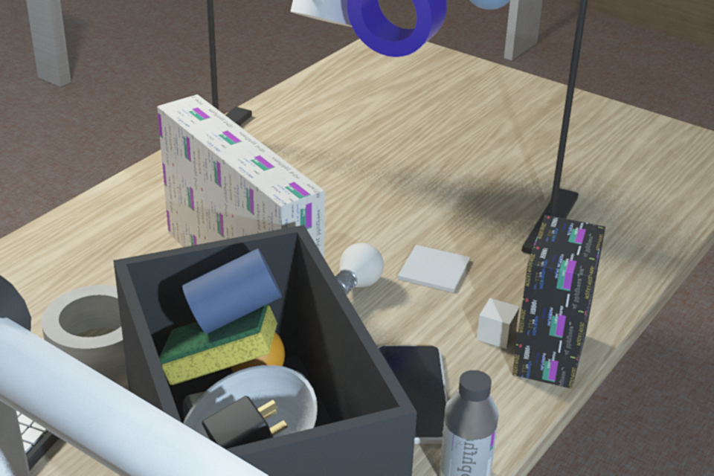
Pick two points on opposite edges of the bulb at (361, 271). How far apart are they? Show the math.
Real size ≈ 5.2 cm
Opposite edges: (349, 246), (368, 285)
Size in pixels = √((368 − 349)² + (285 − 246)²) = 43 px
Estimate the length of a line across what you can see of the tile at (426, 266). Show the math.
Real size ≈ 7.2 cm
Opposite edges: (406, 261), (462, 275)
Size in pixels = √((462 − 406)² + (275 − 261)²) = 58 px
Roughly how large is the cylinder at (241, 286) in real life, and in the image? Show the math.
Real size ≈ 8.4 cm
Opposite edges: (192, 311), (270, 272)
Size in pixels = √((270 − 192)² + (311 − 272)²) = 87 px
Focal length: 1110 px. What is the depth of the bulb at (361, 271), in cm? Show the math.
Distance = focal length × real size ÷ size in pixels = 1110 × 5.2 ÷ 43 = 134.2 cm
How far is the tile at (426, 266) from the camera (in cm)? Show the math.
Distance = focal length × real size ÷ size in pixels = 1110 × 7.2 ÷ 58 = 137.8 cm
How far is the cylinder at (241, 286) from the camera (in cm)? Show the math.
Distance = focal length × real size ÷ size in pixels = 1110 × 8.4 ÷ 87 = 107.2 cm
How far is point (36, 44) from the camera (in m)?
3.482
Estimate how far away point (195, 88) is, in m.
3.534
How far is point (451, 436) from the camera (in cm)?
104.9
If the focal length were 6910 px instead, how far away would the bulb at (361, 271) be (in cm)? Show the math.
Distance = focal length × real size ÷ size in pixels = 6910 × 5.2 ÷ 43 = 835.6 cm
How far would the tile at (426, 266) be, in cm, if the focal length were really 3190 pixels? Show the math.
Distance = focal length × real size ÷ size in pixels = 3190 × 7.2 ÷ 58 = 396.0 cm
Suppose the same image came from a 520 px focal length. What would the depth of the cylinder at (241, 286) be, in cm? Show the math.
Distance = focal length × real size ÷ size in pixels = 520 × 8.4 ÷ 87 = 50.2 cm
